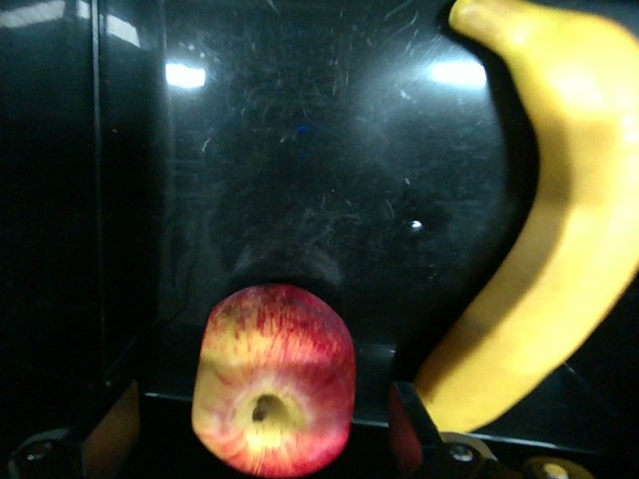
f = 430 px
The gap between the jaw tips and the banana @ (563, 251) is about 0.128 m.
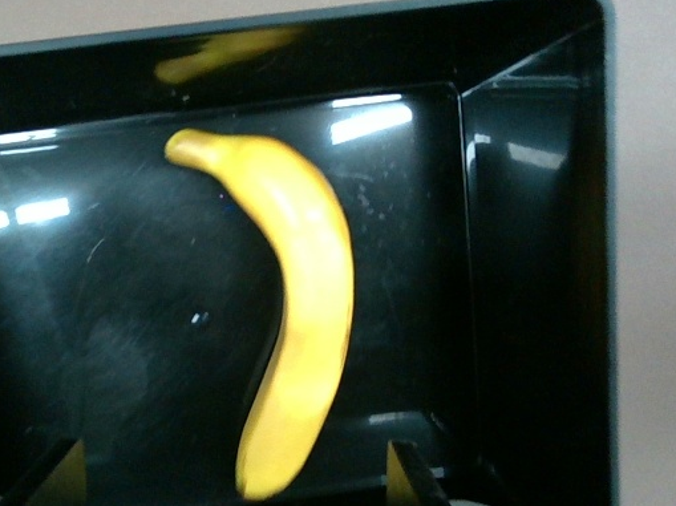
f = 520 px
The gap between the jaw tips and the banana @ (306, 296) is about 0.093 m.
